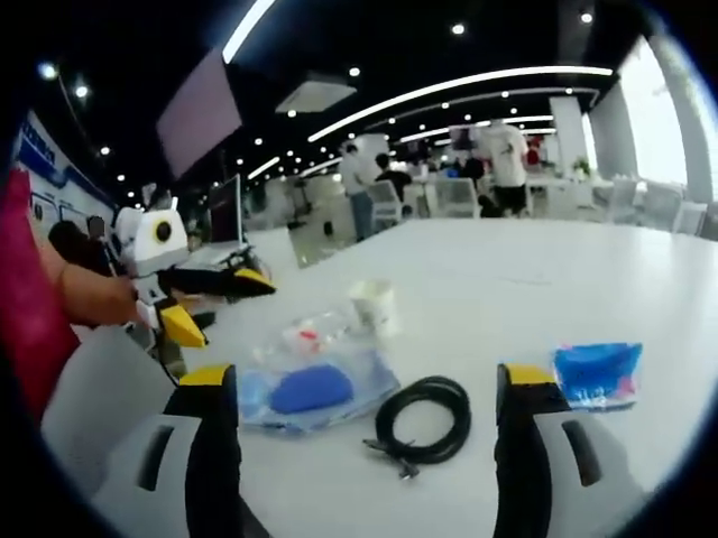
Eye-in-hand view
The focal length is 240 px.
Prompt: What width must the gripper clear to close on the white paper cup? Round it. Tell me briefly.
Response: About 0.06m.

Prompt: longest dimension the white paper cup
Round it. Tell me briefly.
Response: Approximately 0.09m.

